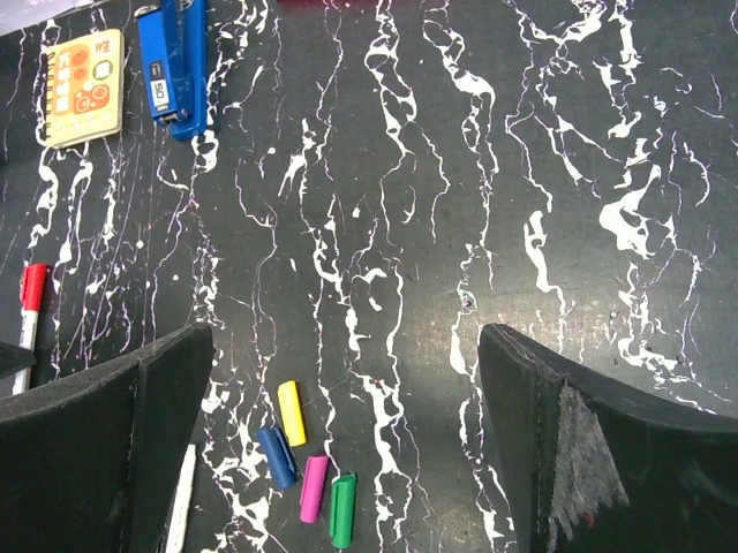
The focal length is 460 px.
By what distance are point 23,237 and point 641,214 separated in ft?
1.653

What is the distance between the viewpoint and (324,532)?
0.957 feet

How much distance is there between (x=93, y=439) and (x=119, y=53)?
44.4cm

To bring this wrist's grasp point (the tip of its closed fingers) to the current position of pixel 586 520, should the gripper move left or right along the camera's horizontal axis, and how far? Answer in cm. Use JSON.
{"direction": "right", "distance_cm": 4.7}

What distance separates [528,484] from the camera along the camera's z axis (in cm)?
10.7

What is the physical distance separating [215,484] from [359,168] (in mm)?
248

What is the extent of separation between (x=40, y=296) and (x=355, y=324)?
28.7 cm

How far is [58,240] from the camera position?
400 mm

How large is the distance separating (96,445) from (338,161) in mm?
282

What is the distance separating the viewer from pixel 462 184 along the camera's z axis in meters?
0.307

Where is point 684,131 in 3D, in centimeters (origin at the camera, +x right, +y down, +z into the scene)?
(19.2, -9.1, 27.4)

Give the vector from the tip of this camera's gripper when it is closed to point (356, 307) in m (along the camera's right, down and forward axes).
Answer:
(-0.001, 0.001, 0.163)

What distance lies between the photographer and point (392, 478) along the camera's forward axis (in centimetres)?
28.6

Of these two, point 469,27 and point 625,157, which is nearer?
point 625,157

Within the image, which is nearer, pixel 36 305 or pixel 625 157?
pixel 625 157

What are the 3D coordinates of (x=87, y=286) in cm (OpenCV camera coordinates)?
(-24.0, 0.5, 38.2)

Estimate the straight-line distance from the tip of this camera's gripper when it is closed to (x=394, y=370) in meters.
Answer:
0.156

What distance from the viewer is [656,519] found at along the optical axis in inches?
2.55

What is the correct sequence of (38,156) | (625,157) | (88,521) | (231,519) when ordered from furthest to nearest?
(38,156), (231,519), (625,157), (88,521)

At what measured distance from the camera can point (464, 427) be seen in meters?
0.280

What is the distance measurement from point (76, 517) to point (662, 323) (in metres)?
0.286

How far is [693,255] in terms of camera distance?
26.1 centimetres

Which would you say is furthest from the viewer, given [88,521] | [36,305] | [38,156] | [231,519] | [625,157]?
[38,156]

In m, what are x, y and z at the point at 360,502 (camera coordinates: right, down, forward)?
(-0.006, 0.142, 0.289)

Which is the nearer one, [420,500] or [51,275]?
[420,500]

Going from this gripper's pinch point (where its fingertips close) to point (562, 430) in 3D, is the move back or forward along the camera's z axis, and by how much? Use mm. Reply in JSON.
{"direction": "back", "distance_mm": 60}

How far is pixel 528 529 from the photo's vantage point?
0.106 m
